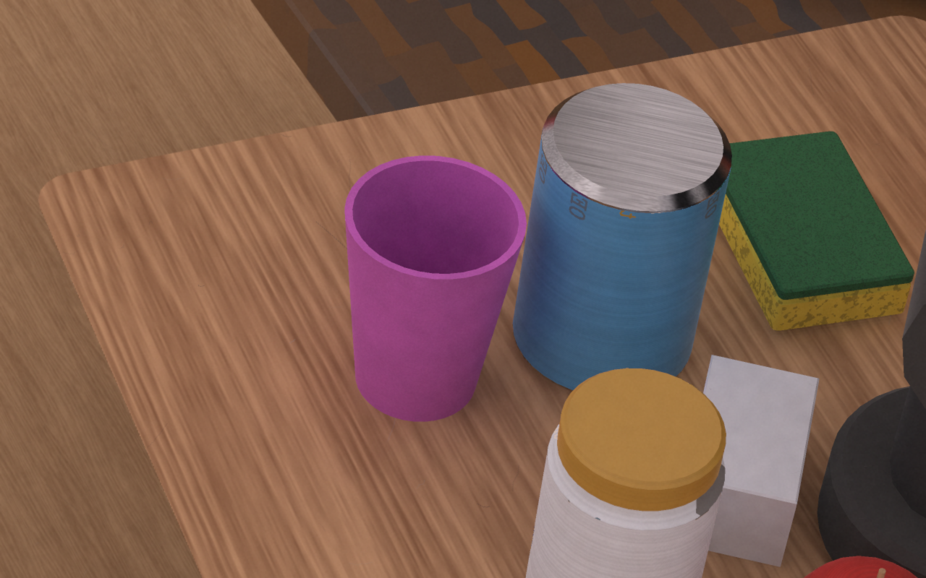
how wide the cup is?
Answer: Approximately 61 mm.
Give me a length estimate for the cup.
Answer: Approximately 104 mm.
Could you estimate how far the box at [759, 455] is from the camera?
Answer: Approximately 1118 mm.
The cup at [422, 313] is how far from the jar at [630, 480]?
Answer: Approximately 142 mm.
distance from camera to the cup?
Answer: Approximately 1113 mm.
